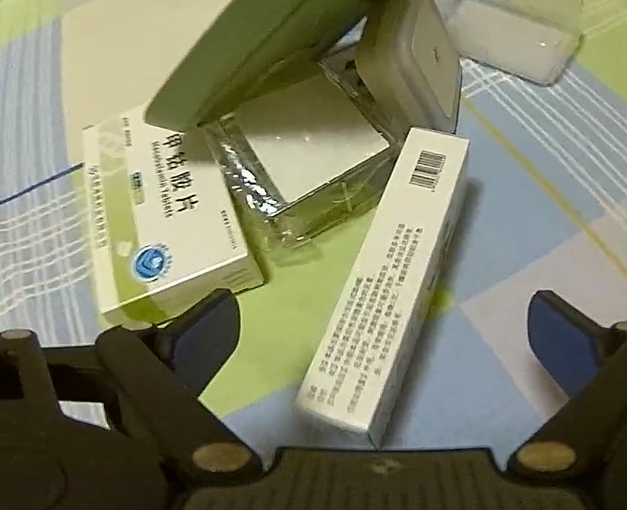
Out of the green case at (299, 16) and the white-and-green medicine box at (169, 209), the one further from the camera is the white-and-green medicine box.
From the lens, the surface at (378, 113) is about 24 cm away.
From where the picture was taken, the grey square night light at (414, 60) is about 22 cm away.
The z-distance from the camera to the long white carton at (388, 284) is 19 cm.
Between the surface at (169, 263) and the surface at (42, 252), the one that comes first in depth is the surface at (169, 263).
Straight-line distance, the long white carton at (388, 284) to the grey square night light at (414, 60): 10 cm.
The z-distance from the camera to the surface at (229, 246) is 23 cm.
